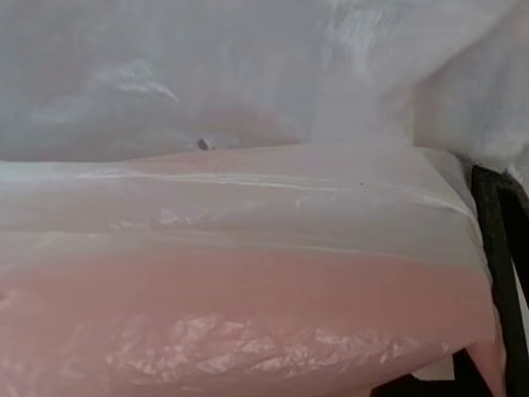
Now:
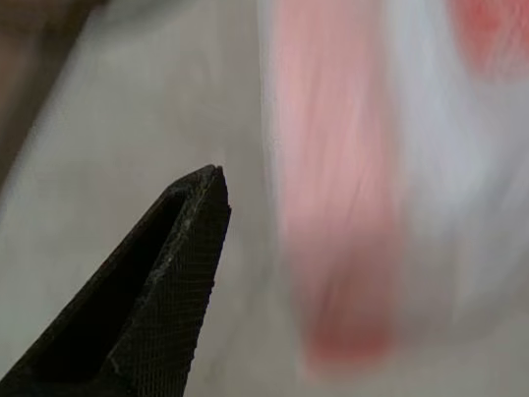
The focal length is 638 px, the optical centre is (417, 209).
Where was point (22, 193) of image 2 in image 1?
out of view
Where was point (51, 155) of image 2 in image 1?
out of view
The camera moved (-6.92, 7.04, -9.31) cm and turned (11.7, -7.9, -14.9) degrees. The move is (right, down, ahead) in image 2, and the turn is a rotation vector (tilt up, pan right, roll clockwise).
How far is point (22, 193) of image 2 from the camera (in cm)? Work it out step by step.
Same point in image 1: out of view, so can't triangulate
Estimated depth ≈ 63.4 cm
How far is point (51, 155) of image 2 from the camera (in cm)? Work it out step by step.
Same point in image 1: out of view, so can't triangulate
Estimated depth ≈ 62.9 cm
